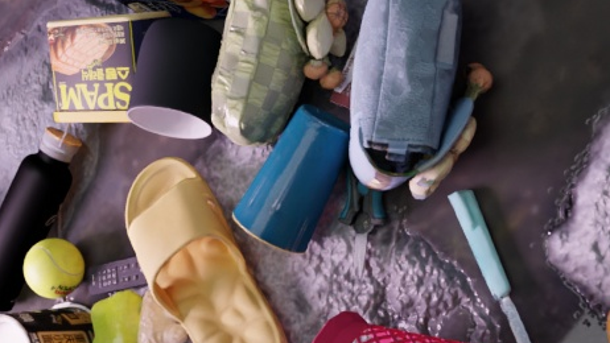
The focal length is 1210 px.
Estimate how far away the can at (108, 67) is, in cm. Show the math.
Opposite edges: (54, 120), (169, 15)
True size ~ 16.2 cm
Apparent size = sqrt((169 - 54)**2 + (120 - 15)**2) = 156 px
Distance = focal length * true size / apparent size = 1210 * 16.2 / 156 = 125.7 cm
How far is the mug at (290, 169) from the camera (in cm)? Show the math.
Opposite edges: (327, 113), (264, 242)
True size ~ 13.3 cm
Apparent size = sqrt((327 - 264)**2 + (242 - 113)**2) = 144 px
Distance = focal length * true size / apparent size = 1210 * 13.3 / 144 = 111.8 cm
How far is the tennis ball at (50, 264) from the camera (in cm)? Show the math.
Opposite edges: (22, 268), (85, 268)
True size ~ 6.8 cm
Apparent size = 85 - 22 = 63 px
Distance = focal length * true size / apparent size = 1210 * 6.8 / 63 = 130.6 cm
